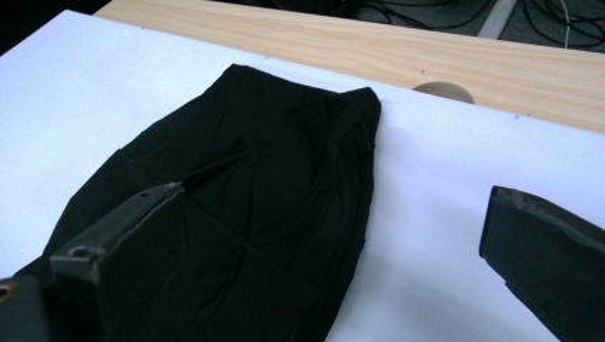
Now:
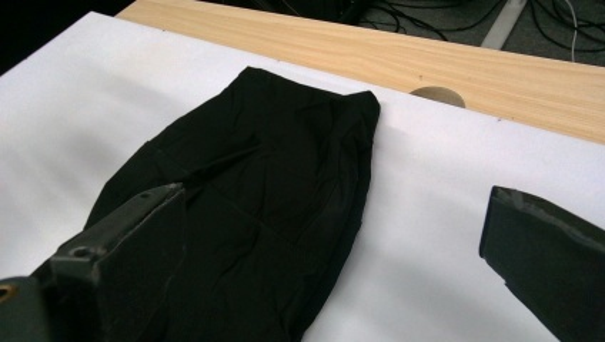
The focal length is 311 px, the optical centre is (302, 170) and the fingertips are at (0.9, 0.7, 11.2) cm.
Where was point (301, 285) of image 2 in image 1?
[297, 321]
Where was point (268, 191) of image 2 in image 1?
[256, 205]
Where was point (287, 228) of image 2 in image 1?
[278, 250]
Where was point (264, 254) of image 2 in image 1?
[252, 282]
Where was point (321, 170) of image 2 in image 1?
[317, 178]
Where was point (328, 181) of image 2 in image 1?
[326, 191]
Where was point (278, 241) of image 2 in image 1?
[268, 266]
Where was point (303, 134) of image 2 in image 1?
[295, 138]
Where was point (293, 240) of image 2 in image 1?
[285, 266]
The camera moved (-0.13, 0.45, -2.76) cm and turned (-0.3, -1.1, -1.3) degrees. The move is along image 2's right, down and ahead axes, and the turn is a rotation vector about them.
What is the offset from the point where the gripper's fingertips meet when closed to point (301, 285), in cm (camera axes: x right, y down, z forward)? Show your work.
Match in image 1: (297, 321)
Lens distortion: small
Without the rotation = (297, 321) rotated by (0.3, 1.1, 1.3) degrees = (300, 319)
Parallax in y = 319 − 285 = 34 px
Pixels from centre = 319 − 170 = 149 px
Depth = (focal length × move down − pixels from centre × move ahead) / parallax = (311 × 0.45 − 149 × (-2.76)) / 34 = (139.95 − (-411.24)) / 34 = 551.19 / 34 = 16.2 cm
Right of the camera = (x − centre x) × depth / focal length = (301 − 302) × 16.2 / 311 = -0.1 cm
Down from the camera = (y − centre y) × depth / focal length = (285 − 170) × 16.2 / 311 = 6.0 cm
From the fingertips = (right, down, depth) − fingertips = (-0.1, 6.0, 16.2) − (0.9, 0.7, 11.2) = (-1.0, 5.3, 5.0) cm
Between the fingers? no
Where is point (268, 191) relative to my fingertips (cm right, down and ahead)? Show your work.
Match in image 1: (256, 205)
Lens distortion: small
Without the rotation = (256, 205) rotated by (0.3, 1.1, 1.3) degrees = (261, 202)
Parallax in y = 202 − 191 = 11 px
Pixels from centre = 202 − 170 = 32 px
Depth = (focal length × move down − pixels from centre × move ahead) / parallax = (311 × 0.45 − 32 × (-2.76)) / 11 = (139.95 − (-88.32)) / 11 = 228.27 / 11 = 20.8 cm
Right of the camera = (x − centre x) × depth / focal length = (268 − 302) × 20.8 / 311 = -2.3 cm
Down from the camera = (y − centre y) × depth / focal length = (191 − 170) × 20.8 / 311 = 1.4 cm
From the fingertips = (right, down, depth) − fingertips = (-2.3, 1.4, 20.8) − (0.9, 0.7, 11.2) = (-3.2, 0.7, 9.6) cm
Between the fingers? no
